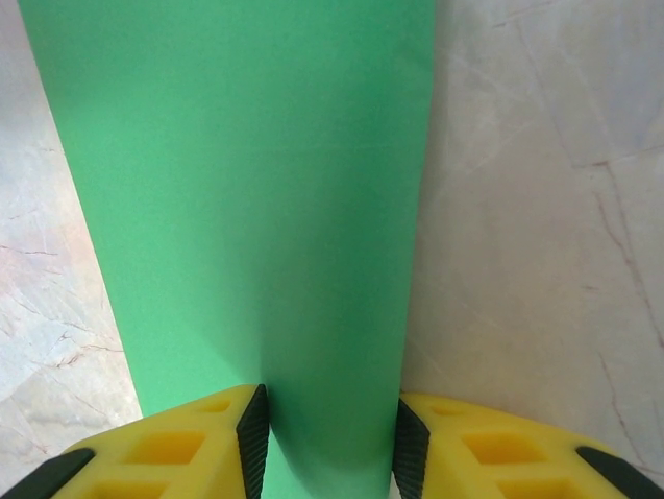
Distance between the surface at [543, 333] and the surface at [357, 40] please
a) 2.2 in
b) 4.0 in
a

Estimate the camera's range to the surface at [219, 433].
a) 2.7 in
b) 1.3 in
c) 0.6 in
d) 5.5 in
a

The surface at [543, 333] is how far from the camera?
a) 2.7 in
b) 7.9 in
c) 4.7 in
a

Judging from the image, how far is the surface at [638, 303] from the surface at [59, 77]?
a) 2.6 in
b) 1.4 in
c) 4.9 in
c

